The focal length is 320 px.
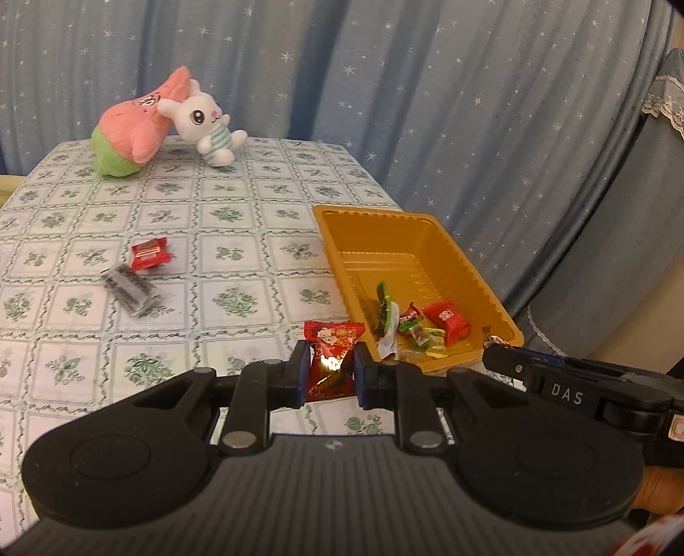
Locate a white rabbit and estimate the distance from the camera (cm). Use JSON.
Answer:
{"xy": [205, 124], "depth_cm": 51.9}

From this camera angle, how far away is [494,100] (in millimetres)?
753

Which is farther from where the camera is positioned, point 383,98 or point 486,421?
point 383,98

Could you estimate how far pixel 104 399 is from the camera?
0.752 ft

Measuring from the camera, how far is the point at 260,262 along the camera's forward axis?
1.398ft

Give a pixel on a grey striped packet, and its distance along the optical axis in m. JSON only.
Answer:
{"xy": [128, 289], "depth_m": 0.308}

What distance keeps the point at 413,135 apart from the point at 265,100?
447 millimetres

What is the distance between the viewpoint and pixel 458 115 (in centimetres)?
82.2

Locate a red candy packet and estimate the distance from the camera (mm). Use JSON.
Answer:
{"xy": [331, 359], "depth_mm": 143}

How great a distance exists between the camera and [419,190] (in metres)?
1.006

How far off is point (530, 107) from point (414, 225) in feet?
2.596

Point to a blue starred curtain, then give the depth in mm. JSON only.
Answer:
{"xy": [385, 86], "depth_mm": 794}

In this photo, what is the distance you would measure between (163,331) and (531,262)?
51.92 inches

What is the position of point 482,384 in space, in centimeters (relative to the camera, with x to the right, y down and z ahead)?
(4.5, 3.4, 8.4)

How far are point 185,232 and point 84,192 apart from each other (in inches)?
9.76

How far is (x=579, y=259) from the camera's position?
950 mm

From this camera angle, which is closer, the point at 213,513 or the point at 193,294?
the point at 213,513

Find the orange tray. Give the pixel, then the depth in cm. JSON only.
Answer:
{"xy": [428, 233], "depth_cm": 50.7}

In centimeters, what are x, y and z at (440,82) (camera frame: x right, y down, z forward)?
(31.0, -53.9, 76.7)

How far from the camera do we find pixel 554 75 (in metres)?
0.723

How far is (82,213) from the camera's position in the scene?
0.392 m

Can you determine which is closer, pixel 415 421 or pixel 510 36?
pixel 415 421
